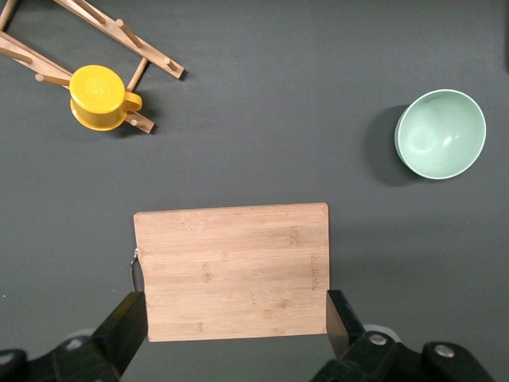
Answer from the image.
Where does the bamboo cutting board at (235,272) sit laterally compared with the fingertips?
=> left 0.027 m
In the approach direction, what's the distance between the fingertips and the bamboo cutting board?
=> ~0.367 m
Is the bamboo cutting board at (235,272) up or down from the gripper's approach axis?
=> down
